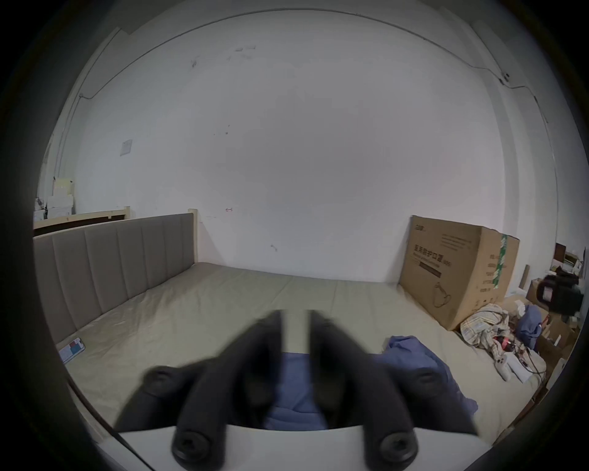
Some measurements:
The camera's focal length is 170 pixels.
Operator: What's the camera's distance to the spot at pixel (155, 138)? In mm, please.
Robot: The spot at pixel (155, 138) sits about 1038 mm away.
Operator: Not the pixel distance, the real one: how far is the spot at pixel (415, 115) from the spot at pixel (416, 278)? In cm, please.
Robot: The distance is about 119.1 cm.
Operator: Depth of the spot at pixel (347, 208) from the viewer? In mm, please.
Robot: Close to 1064 mm.
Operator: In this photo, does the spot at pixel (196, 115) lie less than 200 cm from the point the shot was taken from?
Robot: yes
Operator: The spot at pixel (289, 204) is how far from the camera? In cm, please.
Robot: The spot at pixel (289, 204) sits about 108.4 cm away.
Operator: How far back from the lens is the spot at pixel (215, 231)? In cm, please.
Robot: 114.4 cm, roughly.
